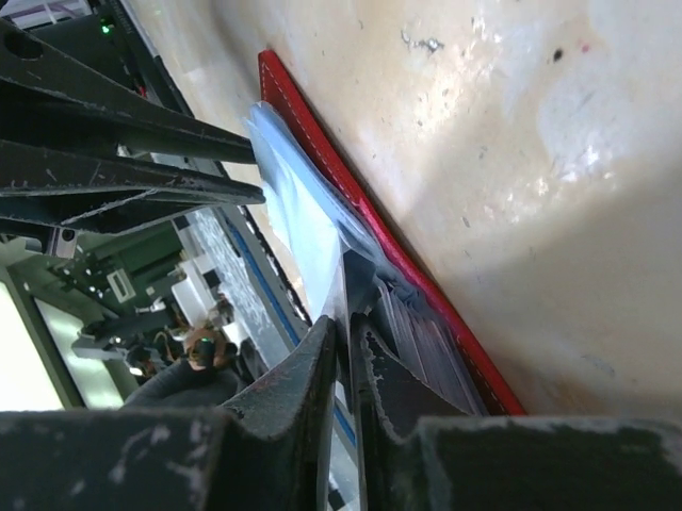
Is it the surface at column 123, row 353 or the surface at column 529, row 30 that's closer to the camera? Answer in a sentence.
Comparing how far the surface at column 123, row 353 and the surface at column 529, row 30 are from the camera, the nearer is the surface at column 529, row 30.

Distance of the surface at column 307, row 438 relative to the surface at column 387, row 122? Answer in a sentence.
A string stretched from the surface at column 387, row 122 to the surface at column 307, row 438 would measure 0.066 m.

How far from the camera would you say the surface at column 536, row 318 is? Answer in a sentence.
The surface at column 536, row 318 has a depth from the camera of 0.085 m.

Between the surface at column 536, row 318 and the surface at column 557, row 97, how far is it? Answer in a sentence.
The vector from the surface at column 557, row 97 to the surface at column 536, row 318 has a length of 0.043 m.

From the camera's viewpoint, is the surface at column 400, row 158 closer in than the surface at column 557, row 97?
nope

